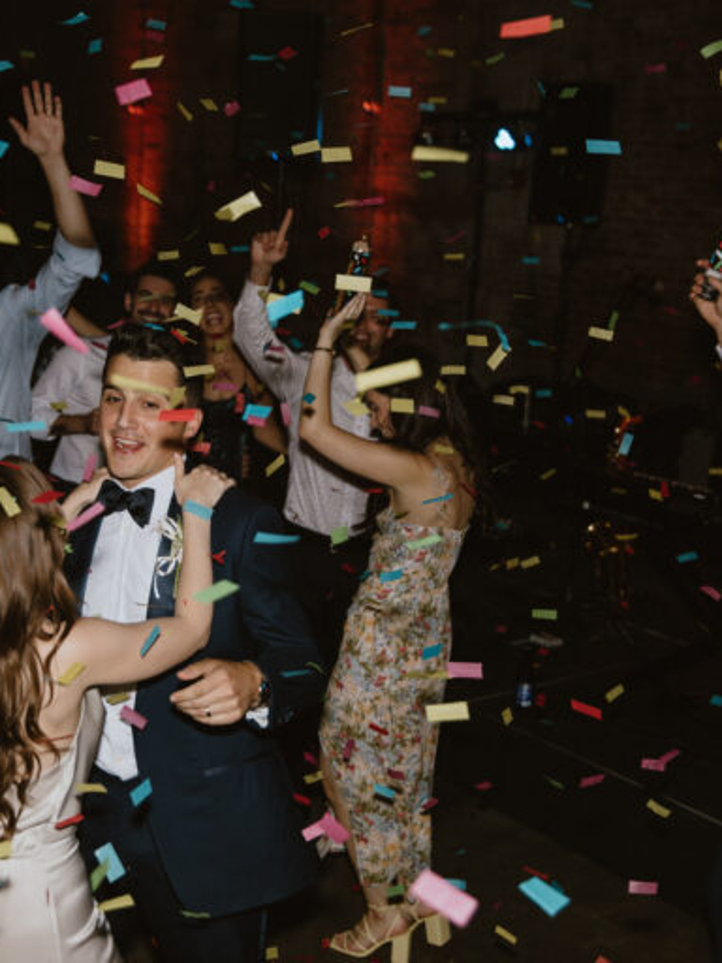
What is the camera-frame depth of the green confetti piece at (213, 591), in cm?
226.0
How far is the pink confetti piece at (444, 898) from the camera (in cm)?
317.0
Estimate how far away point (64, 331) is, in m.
3.793
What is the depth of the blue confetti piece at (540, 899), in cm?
357.0
